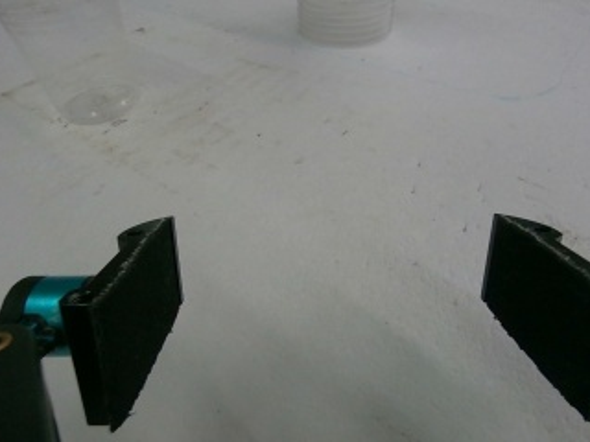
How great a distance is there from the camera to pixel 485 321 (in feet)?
0.419

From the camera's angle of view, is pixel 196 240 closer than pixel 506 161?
Yes

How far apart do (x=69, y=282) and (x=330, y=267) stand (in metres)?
0.093

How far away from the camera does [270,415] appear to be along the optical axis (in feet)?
0.363

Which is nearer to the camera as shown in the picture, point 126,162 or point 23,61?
point 126,162

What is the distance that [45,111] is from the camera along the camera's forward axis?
23.9 centimetres

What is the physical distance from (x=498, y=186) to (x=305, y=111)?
10.7 cm

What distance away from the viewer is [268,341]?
0.127m

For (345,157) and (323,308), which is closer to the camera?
(323,308)

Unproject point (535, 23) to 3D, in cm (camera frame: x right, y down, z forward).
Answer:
(17.9, -14.7, 29.7)

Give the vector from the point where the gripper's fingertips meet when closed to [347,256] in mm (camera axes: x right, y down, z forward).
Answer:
(12, 7, 36)

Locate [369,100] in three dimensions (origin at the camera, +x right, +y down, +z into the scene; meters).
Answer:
(0.043, -0.069, 0.229)

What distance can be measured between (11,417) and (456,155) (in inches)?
7.41

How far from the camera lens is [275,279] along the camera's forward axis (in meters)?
0.144

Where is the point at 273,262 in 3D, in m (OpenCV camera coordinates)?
(-0.008, 0.015, 0.149)

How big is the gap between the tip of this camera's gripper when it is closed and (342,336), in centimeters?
3.4

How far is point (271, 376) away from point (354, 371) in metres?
0.025

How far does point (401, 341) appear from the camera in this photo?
0.124m

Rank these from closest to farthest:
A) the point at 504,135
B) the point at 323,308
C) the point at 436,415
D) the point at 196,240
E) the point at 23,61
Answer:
1. the point at 436,415
2. the point at 323,308
3. the point at 196,240
4. the point at 504,135
5. the point at 23,61

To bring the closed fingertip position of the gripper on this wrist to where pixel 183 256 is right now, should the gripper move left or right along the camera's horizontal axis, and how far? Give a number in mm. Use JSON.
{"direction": "left", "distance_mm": 50}

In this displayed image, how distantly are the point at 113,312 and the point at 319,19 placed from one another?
0.265 m

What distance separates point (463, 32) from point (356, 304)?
0.250 m

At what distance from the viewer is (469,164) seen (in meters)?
0.184

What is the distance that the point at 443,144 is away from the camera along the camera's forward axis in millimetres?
196

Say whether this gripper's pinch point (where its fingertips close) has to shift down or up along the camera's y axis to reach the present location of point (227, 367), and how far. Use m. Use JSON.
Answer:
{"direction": "down", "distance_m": 0.038}

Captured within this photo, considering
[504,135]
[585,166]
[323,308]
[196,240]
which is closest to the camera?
[323,308]

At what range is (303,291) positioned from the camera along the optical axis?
5.49 inches
